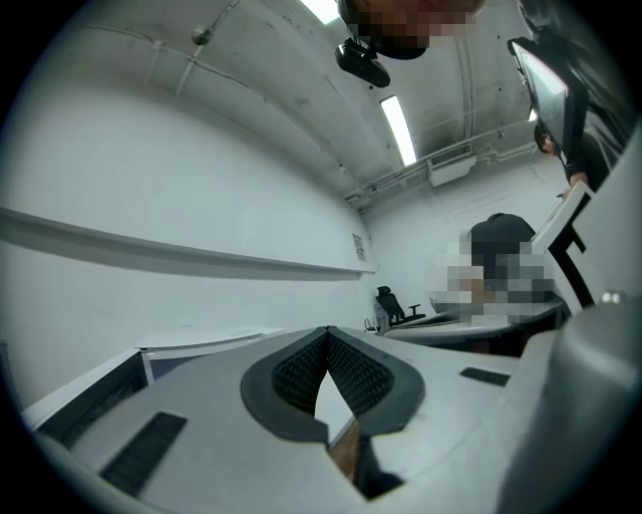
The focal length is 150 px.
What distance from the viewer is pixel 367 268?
112.91 inches

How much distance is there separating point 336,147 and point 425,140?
164.4cm

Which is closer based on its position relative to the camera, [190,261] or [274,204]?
[190,261]

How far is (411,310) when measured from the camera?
2671 millimetres

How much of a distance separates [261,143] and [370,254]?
280.6cm

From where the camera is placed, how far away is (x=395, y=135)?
1446mm

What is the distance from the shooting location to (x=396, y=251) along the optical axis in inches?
118.43

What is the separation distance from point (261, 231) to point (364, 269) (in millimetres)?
2040

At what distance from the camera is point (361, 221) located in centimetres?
342.4

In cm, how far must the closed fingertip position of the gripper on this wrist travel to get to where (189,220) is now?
115.8

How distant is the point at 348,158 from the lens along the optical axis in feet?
7.49

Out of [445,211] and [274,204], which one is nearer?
[274,204]

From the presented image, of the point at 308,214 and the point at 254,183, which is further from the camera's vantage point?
the point at 308,214

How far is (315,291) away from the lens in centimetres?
175.7

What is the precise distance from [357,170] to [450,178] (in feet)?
6.09

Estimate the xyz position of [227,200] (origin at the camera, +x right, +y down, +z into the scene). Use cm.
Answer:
(-76.8, -43.3, 105.3)

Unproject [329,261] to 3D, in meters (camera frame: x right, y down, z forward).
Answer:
(0.077, 0.090, 1.924)

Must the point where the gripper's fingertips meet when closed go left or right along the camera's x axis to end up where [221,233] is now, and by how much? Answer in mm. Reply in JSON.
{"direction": "left", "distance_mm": 741}

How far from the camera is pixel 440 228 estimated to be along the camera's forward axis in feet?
8.17

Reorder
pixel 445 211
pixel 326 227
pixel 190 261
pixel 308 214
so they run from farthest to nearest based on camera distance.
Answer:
pixel 445 211 → pixel 326 227 → pixel 308 214 → pixel 190 261

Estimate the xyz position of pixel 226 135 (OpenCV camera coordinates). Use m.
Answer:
(-0.989, -1.217, 1.143)

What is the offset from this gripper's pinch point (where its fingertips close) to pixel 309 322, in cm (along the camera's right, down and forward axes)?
(-15.8, 67.9, 142.6)

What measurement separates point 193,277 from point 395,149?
294.2cm

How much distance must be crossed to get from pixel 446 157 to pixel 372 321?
3.20 metres

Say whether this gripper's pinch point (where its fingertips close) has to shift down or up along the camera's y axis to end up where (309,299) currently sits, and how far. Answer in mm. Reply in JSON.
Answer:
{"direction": "down", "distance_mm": 450}

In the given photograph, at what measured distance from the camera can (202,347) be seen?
0.933ft

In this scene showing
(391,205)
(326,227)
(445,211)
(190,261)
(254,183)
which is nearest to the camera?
(190,261)
